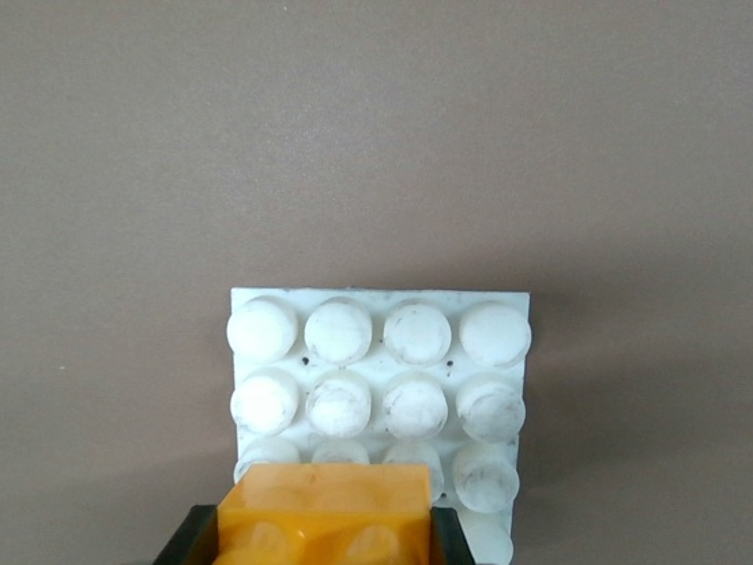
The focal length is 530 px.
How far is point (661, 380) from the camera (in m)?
0.232
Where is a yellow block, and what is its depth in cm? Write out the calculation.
Pixel: (330, 537)
Edge pixels: (219, 551), (427, 557)
Span in pixels = sqrt((427 - 219)^2 + (557 - 551)^2) = 208 px
True span: about 5.5 cm
Depth = focal length * true span / span in pixels = 530 * 5.5 / 208 = 14.0 cm
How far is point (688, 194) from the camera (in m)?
0.215
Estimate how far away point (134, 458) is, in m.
0.251
